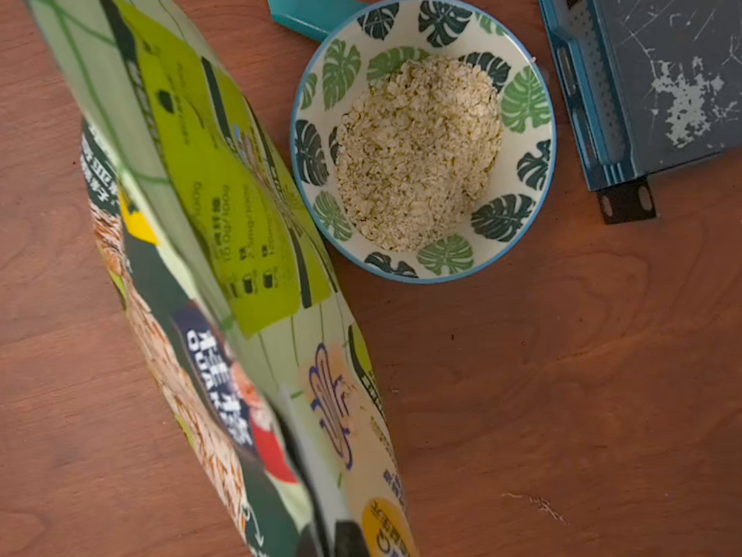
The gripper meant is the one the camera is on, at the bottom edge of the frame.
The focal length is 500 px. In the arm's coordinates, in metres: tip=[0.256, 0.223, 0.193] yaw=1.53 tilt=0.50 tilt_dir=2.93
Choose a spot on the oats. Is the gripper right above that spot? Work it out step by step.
Oats: pixel (415, 149)
Spot straight below the gripper: (309, 379)
Offset right in the image ~ 0.055 m
Offset up in the image ~ 0.118 m
Image right, in the arm's axes = (cos(yaw), sin(yaw)) = (cos(1.53), sin(1.53)) = (0.041, 0.999)
Image up, in the arm's axes = (-sin(yaw), cos(yaw)) = (-0.999, 0.041)
Move = offset right * image right + offset up * image up = 0.055 * (0.041, 0.999) + 0.118 * (-0.999, 0.041) = (-0.116, 0.060) m
Goal = tip + move = (0.256, 0.223) + (-0.116, 0.060) = (0.140, 0.283) m
Distance to move = sqrt((-0.116)**2 + 0.060**2) = 0.131 m
Lined up (within 0.02 m)? 0.131 >= 0.02, so no
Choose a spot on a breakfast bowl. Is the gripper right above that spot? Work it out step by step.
Breakfast bowl: pixel (523, 100)
Spot straight below the gripper: (309, 379)
Offset right in the image ~ 0.103 m
Offset up in the image ~ 0.134 m
Image right, in the arm's axes = (cos(yaw), sin(yaw)) = (cos(1.53), sin(1.53)) = (0.041, 0.999)
Image up, in the arm's axes = (-sin(yaw), cos(yaw)) = (-0.999, 0.041)
Move = offset right * image right + offset up * image up = 0.103 * (0.041, 0.999) + 0.134 * (-0.999, 0.041) = (-0.130, 0.108) m
Goal = tip + move = (0.256, 0.223) + (-0.130, 0.108) = (0.126, 0.331) m
Distance to move = sqrt((-0.130)**2 + 0.108**2) = 0.169 m
Lined up (within 0.02 m)? 0.169 >= 0.02, so no
